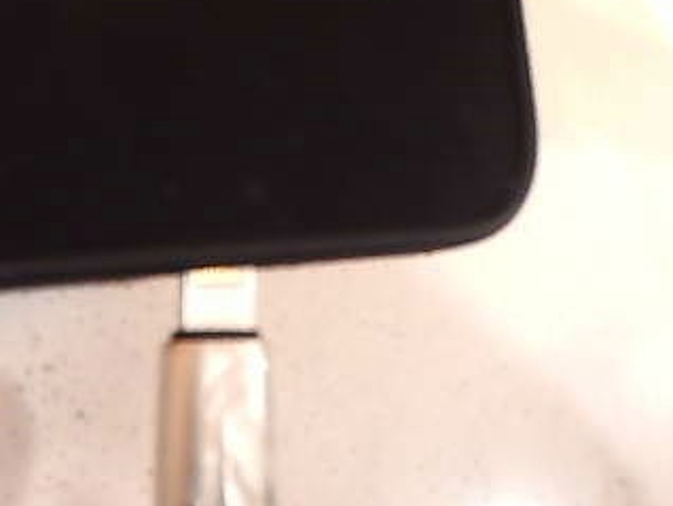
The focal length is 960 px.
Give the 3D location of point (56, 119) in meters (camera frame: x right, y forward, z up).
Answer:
(-0.024, 0.083, 0.012)

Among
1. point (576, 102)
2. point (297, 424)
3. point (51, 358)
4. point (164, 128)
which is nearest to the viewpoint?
point (164, 128)

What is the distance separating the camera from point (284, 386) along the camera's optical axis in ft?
0.700

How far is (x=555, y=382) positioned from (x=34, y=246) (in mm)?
239

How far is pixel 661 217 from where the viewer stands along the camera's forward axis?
417 millimetres

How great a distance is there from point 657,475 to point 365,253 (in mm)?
250

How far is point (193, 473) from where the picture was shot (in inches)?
3.38

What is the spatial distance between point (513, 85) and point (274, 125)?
0.031 meters

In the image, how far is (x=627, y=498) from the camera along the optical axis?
295 mm

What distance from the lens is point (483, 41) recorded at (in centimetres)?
10.7

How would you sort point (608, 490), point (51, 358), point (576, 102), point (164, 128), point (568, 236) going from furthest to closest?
point (576, 102)
point (568, 236)
point (608, 490)
point (51, 358)
point (164, 128)

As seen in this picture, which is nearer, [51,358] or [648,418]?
[51,358]

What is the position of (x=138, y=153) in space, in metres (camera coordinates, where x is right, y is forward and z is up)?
(-0.018, 0.086, 0.009)

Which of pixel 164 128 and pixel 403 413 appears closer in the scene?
pixel 164 128

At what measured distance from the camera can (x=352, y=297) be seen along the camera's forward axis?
243 mm

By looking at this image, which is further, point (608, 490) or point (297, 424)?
point (608, 490)

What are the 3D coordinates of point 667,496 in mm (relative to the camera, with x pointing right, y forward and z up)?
(106, 313, -77)

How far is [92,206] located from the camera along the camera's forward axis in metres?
0.083

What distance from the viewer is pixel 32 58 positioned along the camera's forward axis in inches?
3.27

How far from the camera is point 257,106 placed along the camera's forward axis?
0.093m

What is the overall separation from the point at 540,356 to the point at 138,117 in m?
0.229

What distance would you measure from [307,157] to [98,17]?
0.94 inches

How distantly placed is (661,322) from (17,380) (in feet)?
0.883
